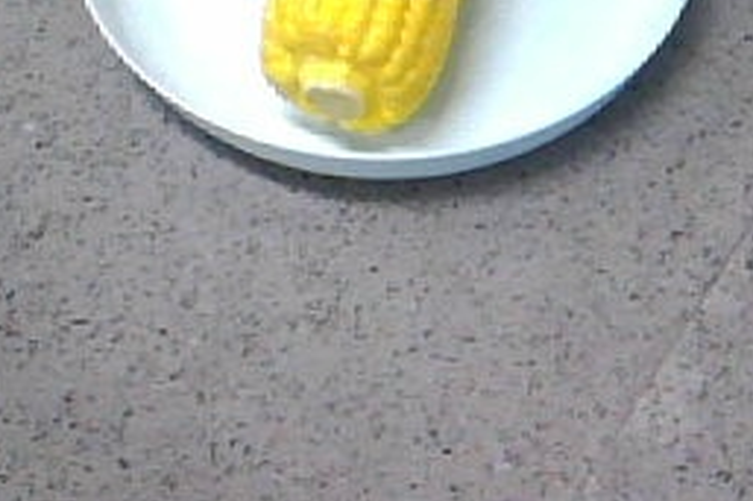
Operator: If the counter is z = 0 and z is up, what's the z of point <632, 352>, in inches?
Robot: 0.0 inches.
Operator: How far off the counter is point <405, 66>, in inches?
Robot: 1.3 inches.
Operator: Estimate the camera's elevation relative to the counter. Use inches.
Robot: 12.6 inches.
